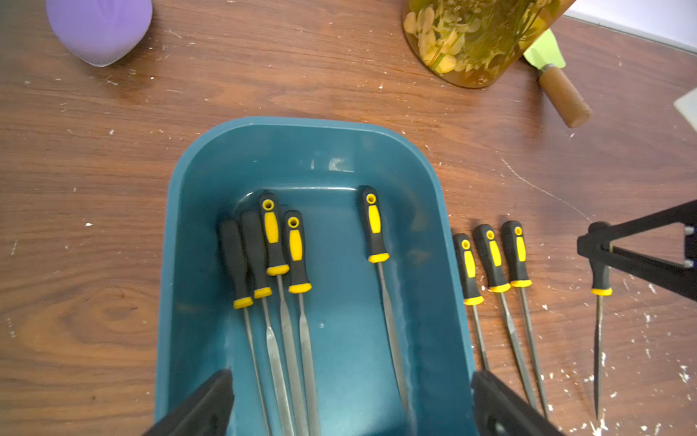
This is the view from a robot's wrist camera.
> Estimate depth: the spot at (x=110, y=211). [m]
Roughly 0.179 m.
> Depth-wise, the spot at (x=516, y=136) or the spot at (x=207, y=309): which comes first?
The spot at (x=207, y=309).
> i need the depth for the spot at (x=114, y=312)
[m]
Roughly 0.165 m.
> What's the range from the camera to the spot at (x=207, y=190) (m)?
Roughly 0.160 m.
> Which is at a greater distance from the camera, the spot at (x=547, y=89) or the spot at (x=357, y=182)?
The spot at (x=547, y=89).
> Say how far the spot at (x=114, y=312) is from the spot at (x=207, y=190). [m]
Roughly 0.101 m.
